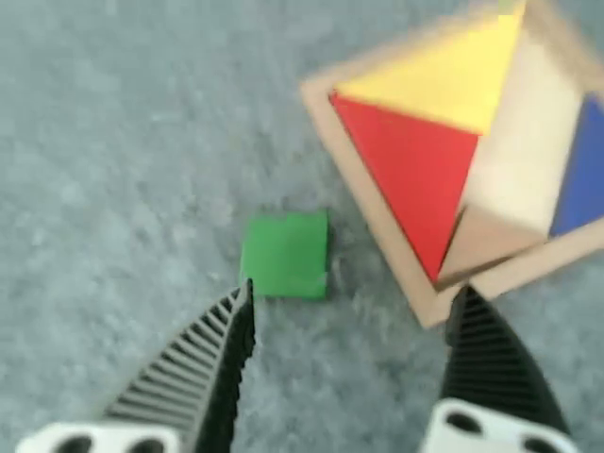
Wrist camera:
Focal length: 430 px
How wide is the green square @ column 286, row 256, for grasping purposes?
Around 3.4 cm
